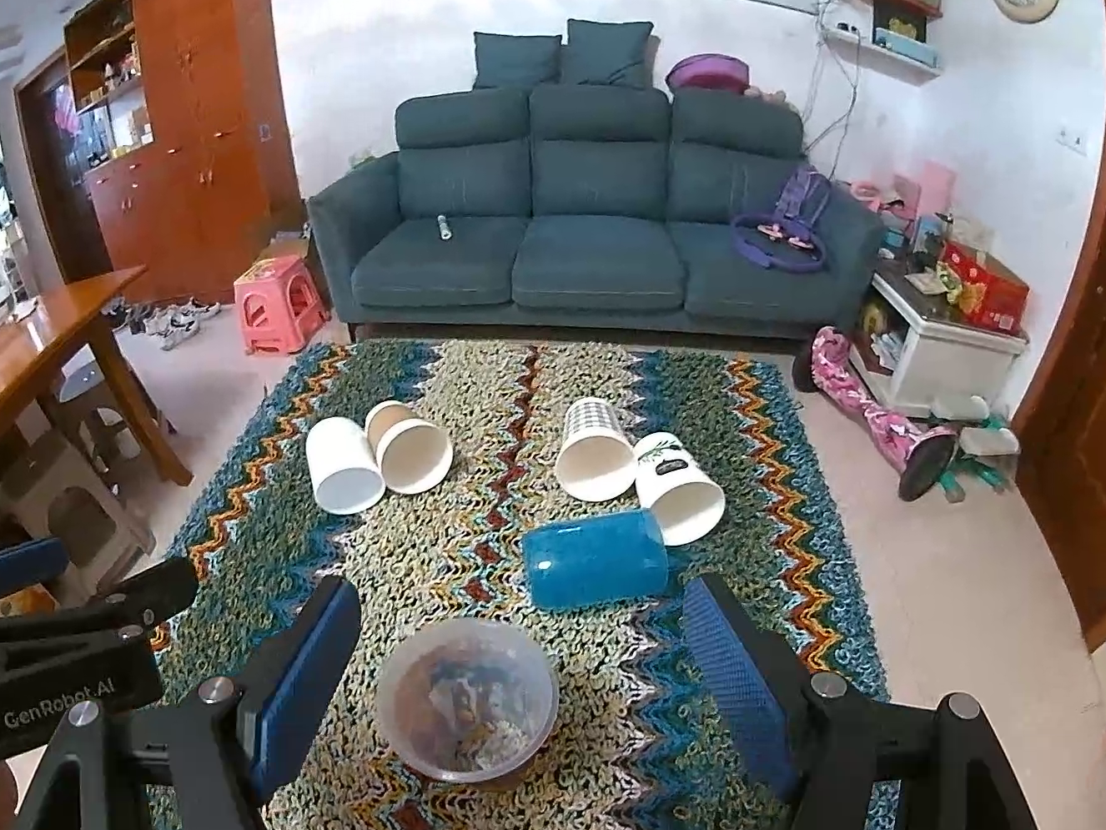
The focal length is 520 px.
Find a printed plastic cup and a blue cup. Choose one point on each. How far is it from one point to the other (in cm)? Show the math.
Printed plastic cup: pixel (412, 451), depth ≈ 45.7 cm
Blue cup: pixel (610, 556), depth ≈ 34.8 cm
Difference in the image plane ≈ 17.6 cm
Depth difference = 45.7 − 34.8 = 10.9 cm
Distance = √(difference in the image plane² + depth difference²) = √(17.6² + 10.9²) = 20.7 cm
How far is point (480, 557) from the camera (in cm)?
41.6
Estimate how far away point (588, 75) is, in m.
1.656
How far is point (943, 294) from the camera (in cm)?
130.5
